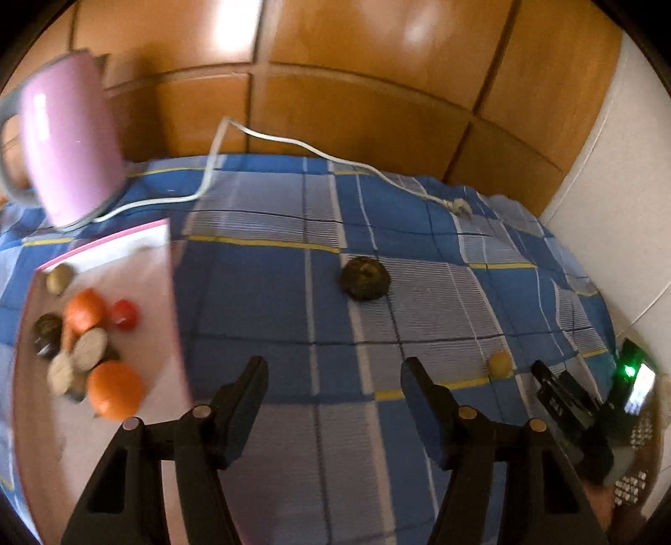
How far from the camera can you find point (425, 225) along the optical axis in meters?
0.326

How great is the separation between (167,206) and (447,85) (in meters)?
0.468

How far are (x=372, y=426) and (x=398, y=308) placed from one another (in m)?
0.115

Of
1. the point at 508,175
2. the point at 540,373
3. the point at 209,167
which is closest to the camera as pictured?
the point at 540,373

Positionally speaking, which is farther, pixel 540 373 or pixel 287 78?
pixel 287 78

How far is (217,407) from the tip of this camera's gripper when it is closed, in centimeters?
6.9

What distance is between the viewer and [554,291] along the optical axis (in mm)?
294

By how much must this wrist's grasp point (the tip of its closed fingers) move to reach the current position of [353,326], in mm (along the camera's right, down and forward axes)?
(18, -5, 87)

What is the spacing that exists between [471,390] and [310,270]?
7.47 inches

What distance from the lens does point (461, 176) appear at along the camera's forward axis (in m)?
0.454

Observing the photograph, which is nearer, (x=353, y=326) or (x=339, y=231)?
(x=353, y=326)

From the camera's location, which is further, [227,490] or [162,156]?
[162,156]

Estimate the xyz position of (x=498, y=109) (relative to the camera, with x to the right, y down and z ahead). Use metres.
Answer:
(0.316, -0.349, 0.322)

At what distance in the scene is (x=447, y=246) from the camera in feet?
1.042

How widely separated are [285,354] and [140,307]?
0.132m

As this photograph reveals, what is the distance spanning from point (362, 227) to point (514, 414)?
0.271m

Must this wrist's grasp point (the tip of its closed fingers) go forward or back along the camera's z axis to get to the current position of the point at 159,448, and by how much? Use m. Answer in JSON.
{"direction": "back", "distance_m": 0.072}

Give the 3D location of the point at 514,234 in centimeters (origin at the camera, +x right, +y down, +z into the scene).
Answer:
(35.8, -11.4, 40.7)

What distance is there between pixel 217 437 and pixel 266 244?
21.3 cm

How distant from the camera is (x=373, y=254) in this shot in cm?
27.8

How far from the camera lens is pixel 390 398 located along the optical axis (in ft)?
0.598

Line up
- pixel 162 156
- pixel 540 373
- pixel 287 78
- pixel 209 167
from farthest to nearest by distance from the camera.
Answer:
pixel 162 156 > pixel 287 78 > pixel 209 167 > pixel 540 373

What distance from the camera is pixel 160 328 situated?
16.8 cm

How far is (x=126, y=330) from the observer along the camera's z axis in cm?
15.8

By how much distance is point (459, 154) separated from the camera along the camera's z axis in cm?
41.1

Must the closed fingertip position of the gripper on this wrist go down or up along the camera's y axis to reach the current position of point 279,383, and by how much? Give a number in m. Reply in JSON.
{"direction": "down", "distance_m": 0.031}

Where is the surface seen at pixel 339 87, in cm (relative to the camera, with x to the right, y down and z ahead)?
(0.9, -31.7, 30.7)
